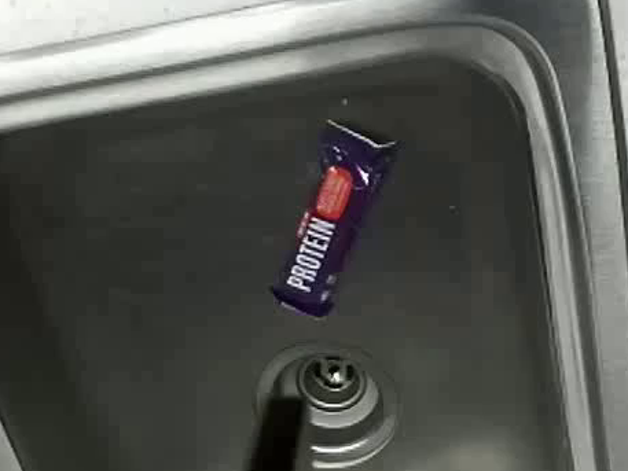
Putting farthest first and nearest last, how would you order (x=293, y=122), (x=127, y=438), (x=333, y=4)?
(x=127, y=438) → (x=293, y=122) → (x=333, y=4)

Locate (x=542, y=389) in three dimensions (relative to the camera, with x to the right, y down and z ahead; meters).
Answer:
(0.155, 0.104, 0.670)

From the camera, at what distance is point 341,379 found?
2.479ft

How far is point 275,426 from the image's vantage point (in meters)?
0.142

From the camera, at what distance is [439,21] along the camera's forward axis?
522 mm

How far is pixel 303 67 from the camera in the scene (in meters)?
0.539

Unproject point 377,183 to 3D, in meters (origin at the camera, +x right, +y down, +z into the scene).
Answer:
(0.044, -0.035, 0.685)

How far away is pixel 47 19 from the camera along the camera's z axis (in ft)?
1.788

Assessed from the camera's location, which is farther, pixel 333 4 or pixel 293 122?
pixel 293 122

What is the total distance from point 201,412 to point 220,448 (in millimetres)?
35

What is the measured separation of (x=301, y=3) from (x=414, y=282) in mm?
255

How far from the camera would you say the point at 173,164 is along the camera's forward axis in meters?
0.699

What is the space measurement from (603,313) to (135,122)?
0.330m

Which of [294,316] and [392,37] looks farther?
[294,316]

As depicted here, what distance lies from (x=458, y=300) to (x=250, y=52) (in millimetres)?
266

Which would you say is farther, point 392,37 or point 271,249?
point 271,249

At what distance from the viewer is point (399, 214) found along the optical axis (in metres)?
0.697

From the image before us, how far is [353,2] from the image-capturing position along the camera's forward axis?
1.705 ft

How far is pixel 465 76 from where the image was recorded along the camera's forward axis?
0.651 m

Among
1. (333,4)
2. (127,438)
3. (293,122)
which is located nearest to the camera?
(333,4)

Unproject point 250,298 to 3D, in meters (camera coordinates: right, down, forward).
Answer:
(-0.045, 0.046, 0.735)

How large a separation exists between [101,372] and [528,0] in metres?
0.428

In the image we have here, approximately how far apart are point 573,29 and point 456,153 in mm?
169
